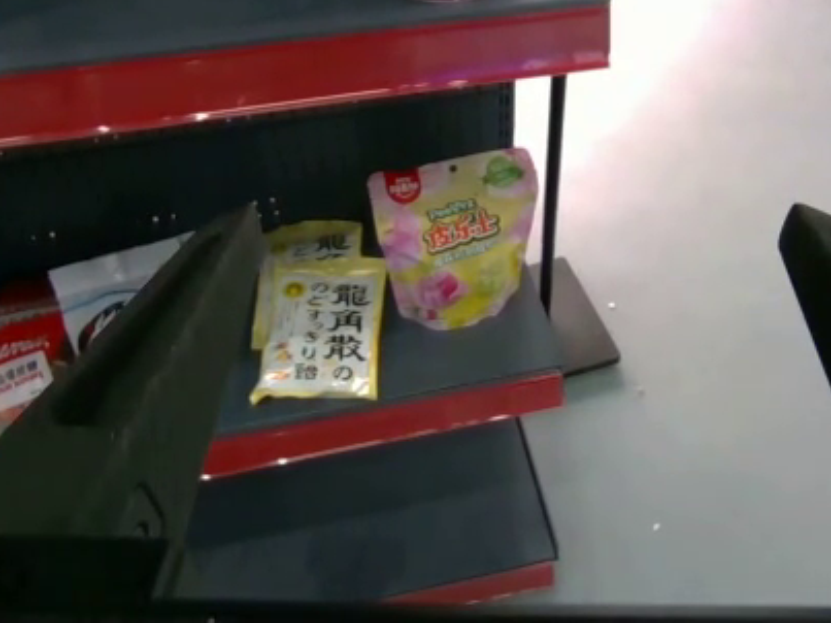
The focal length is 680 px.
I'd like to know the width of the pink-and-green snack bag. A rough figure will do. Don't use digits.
Six inches.

